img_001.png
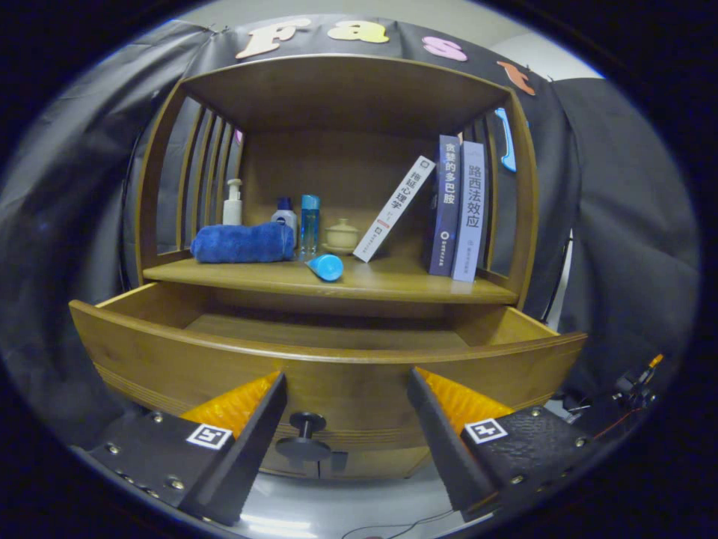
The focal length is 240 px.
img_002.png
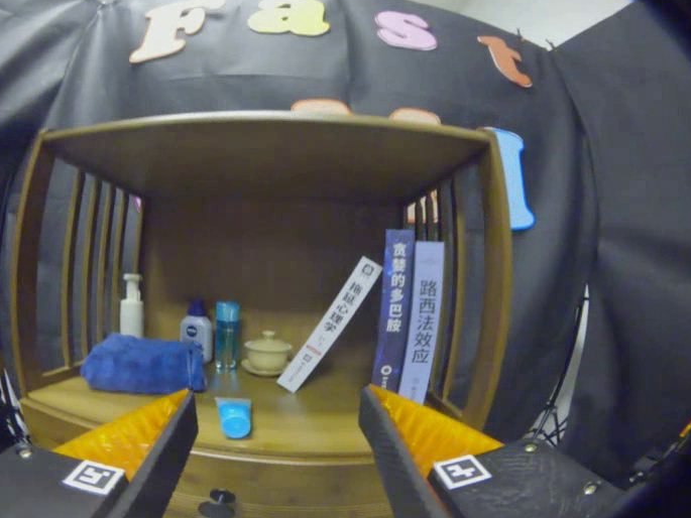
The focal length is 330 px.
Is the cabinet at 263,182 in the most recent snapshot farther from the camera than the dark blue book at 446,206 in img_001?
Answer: yep
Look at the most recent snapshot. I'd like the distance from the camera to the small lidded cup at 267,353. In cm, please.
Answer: approx. 51.8 centimetres
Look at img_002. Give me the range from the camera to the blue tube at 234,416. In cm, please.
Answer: approx. 29.4 centimetres
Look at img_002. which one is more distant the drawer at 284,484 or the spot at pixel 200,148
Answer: the spot at pixel 200,148
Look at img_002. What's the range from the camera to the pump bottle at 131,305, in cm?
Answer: approx. 51.3 centimetres
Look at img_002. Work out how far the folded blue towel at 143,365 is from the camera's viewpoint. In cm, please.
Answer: approx. 36.7 centimetres
